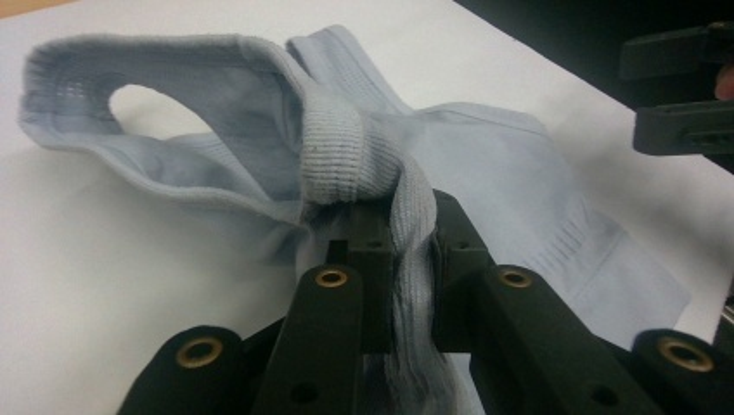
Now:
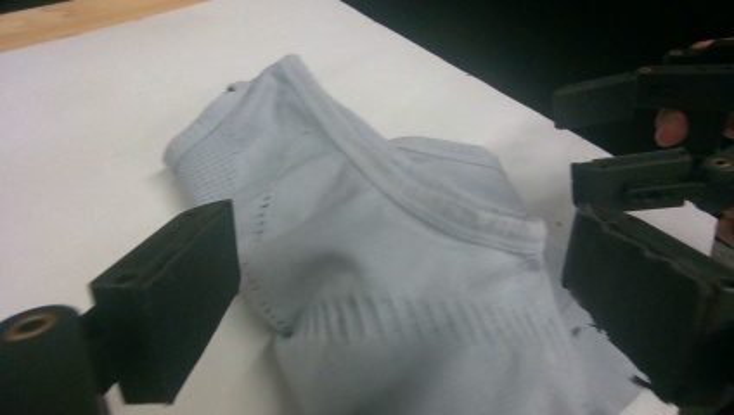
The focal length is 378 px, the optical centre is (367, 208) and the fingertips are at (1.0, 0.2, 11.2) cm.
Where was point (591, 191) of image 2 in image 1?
[652, 134]
